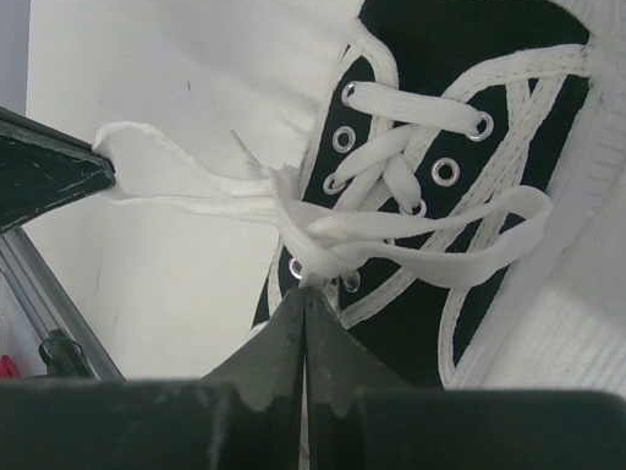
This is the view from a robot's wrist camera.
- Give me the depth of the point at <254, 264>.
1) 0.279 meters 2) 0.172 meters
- 1
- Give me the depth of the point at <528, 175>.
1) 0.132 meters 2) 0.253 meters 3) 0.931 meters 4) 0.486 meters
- 1
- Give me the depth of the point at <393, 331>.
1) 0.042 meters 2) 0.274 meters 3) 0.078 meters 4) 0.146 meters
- 4
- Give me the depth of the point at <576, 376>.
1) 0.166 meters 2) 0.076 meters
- 1
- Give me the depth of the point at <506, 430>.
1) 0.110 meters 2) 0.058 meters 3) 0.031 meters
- 3
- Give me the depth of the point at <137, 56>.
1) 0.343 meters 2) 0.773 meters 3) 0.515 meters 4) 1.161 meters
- 1
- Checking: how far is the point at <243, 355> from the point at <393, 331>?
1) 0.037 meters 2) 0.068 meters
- 2
